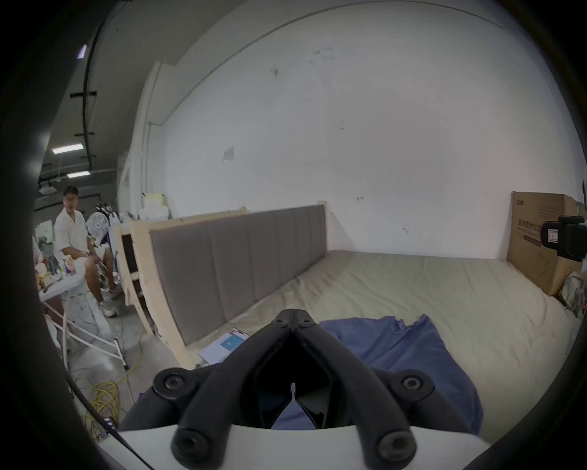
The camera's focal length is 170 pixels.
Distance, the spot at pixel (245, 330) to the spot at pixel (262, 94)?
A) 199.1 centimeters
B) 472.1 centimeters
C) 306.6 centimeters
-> A) 199.1 centimeters
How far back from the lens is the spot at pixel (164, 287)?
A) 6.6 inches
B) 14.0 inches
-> B) 14.0 inches
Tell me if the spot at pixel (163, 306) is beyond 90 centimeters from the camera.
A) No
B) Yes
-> A) No
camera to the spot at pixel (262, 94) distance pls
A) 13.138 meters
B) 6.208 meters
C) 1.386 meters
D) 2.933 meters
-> C) 1.386 meters
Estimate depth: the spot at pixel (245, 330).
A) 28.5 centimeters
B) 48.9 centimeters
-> B) 48.9 centimeters
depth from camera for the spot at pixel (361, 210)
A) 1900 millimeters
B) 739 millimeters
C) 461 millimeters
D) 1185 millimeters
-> D) 1185 millimeters
